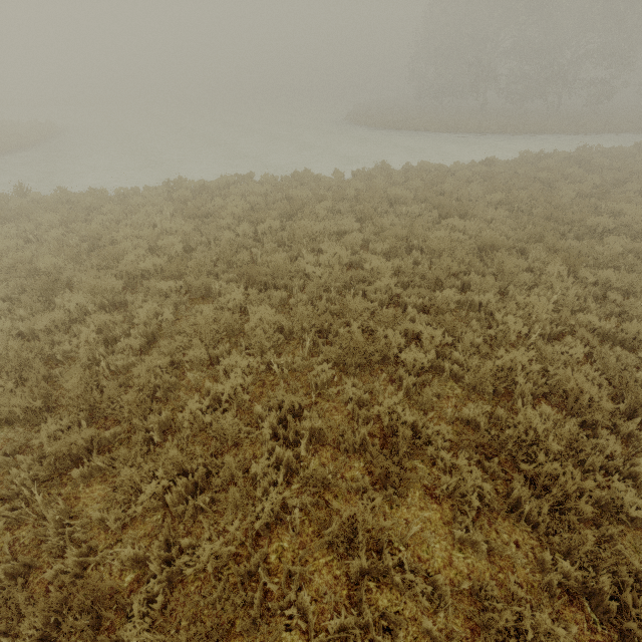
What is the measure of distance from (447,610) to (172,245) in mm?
8646

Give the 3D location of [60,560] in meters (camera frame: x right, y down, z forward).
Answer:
(-2.47, 2.27, 3.05)

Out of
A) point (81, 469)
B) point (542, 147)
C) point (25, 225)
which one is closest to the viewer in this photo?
point (81, 469)

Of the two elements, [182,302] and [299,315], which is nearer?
[299,315]

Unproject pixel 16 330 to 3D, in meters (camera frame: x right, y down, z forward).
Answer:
(-5.56, 0.17, 5.86)

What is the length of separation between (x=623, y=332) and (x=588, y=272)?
1645mm

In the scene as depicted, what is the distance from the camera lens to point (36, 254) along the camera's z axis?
324 inches

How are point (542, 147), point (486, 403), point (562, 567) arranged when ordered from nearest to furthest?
1. point (562, 567)
2. point (486, 403)
3. point (542, 147)

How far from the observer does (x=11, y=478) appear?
3.76 meters

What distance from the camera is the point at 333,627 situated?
2.63 meters

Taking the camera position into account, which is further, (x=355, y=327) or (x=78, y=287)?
(x=78, y=287)

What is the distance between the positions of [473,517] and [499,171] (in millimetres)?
16208

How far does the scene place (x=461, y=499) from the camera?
3465 mm

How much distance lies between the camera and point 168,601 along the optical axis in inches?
117

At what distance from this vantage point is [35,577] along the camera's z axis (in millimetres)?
3127

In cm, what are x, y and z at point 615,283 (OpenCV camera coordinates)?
(616, -79, 671)

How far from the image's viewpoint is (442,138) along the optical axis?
25.0 meters

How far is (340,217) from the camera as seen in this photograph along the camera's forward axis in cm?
1084

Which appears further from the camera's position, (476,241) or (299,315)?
(476,241)

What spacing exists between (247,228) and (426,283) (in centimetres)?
508

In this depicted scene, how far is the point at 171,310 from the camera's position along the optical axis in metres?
5.97

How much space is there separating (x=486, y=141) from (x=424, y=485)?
2762 centimetres
